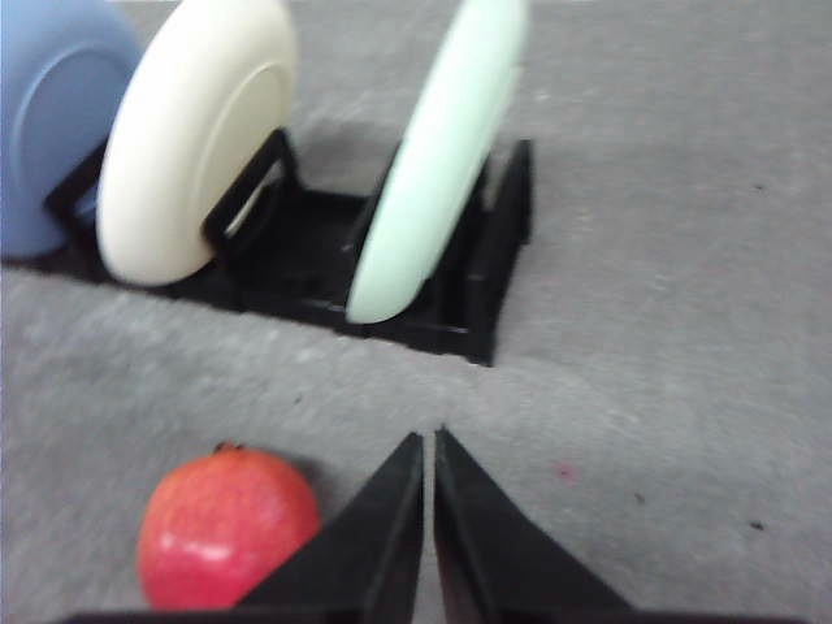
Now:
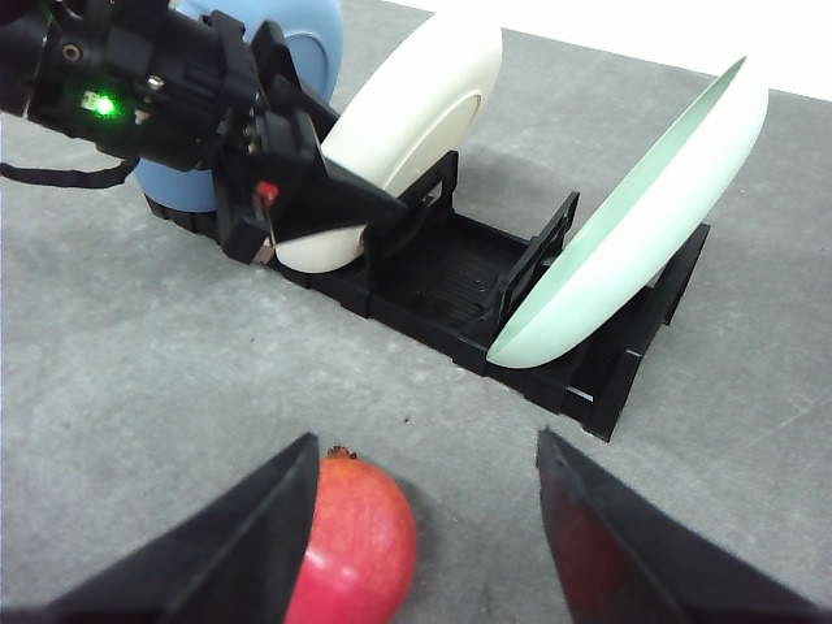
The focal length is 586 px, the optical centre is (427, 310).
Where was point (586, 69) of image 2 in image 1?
[416, 18]
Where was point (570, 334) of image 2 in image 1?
[404, 274]
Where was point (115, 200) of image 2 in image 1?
out of view
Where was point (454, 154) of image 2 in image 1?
[279, 131]
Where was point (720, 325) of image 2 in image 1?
[576, 232]
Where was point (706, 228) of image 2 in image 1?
[526, 142]
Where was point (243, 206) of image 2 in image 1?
moved
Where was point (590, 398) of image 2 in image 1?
[465, 331]
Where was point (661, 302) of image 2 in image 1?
[499, 223]
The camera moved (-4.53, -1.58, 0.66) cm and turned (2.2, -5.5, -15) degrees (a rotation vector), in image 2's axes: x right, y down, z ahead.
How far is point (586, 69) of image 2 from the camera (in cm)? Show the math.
Match in image 1: (416, 18)
Lens distortion: small
With the camera's turn undone = (416, 18) rotated by (-2.2, 5.5, 15) degrees = (544, 57)
Parallax in x = 544 - 586 = -42 px
Pixels from centre = 544 - 427 = 117 px
Depth = (focal length × move right - pixels from centre × move ahead) / parallax = (586 × (-4.53) - 117 × 0.66) / (-42) = (-2654.58 - 77.22) / (-42) = -2731.8 / (-42) = 65.0 cm
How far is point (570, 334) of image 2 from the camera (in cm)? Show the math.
Match in image 1: (404, 274)
Lens distortion: small
With the camera's turn undone = (404, 274) rotated by (-2.2, 5.5, 15) degrees = (467, 299)
Parallax in x = 467 - 570 = -103 px
Pixels from centre = 467 - 427 = 40 px
Depth = (focal length × move right - pixels from centre × move ahead) / parallax = (586 × (-4.53) - 40 × 0.66) / (-103) = (-2654.58 - 26.4) / (-103) = -2680.98 / (-103) = 26.0 cm
